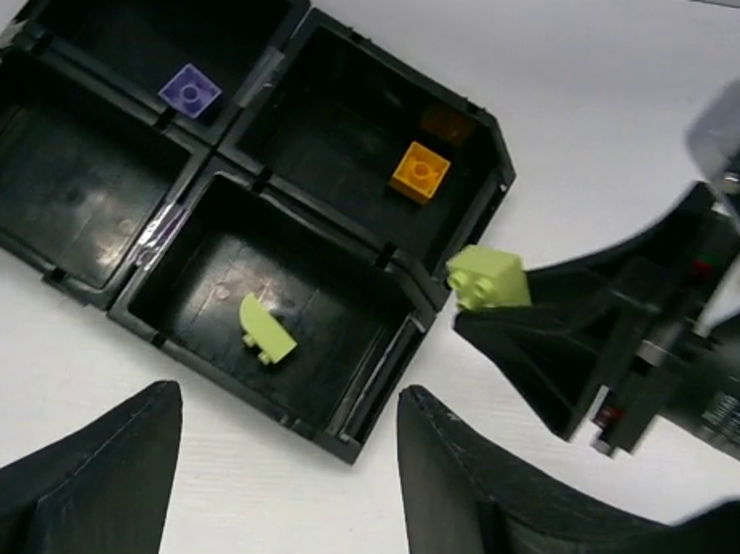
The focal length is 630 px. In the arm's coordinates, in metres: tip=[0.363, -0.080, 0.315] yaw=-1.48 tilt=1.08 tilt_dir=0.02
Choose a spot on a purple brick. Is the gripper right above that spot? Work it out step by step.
Purple brick: at (191, 92)
Where the gripper would land: (244, 427)
Offset right in the image ≈ -0.044 m
Offset up in the image ≈ 0.236 m
Image right, in the arm's axes = (cos(yaw), sin(yaw)) = (cos(-1.48), sin(-1.48)) = (0.091, -0.996)
Image up, in the arm's axes = (-sin(yaw), cos(yaw)) = (0.996, 0.091)
Move = offset right × image right + offset up × image up = -0.044 × (0.091, -0.996) + 0.236 × (0.996, 0.091) = (0.231, 0.065) m
Target = tip + move = (0.363, -0.080) + (0.231, 0.065) = (0.594, -0.015) m
Distance to move = √(0.231² + 0.065²) = 0.240 m
Lined up (within 0.02 m)? 0.240 ≥ 0.02, so no
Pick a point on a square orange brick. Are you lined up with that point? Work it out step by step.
Square orange brick: at (422, 170)
Where the gripper would land: (244, 427)
Offset right in the image ≈ 0.124 m
Offset up in the image ≈ 0.185 m
Image right, in the arm's axes = (cos(yaw), sin(yaw)) = (cos(-1.48), sin(-1.48)) = (0.091, -0.996)
Image up, in the arm's axes = (-sin(yaw), cos(yaw)) = (0.996, 0.091)
Move = offset right × image right + offset up × image up = 0.124 × (0.091, -0.996) + 0.185 × (0.996, 0.091) = (0.196, -0.107) m
Target = tip + move = (0.363, -0.080) + (0.196, -0.107) = (0.559, -0.187) m
Distance to move = √(0.196² + (-0.107)²) = 0.223 m
Lined up (within 0.02 m)? 0.223 ≥ 0.02, so no
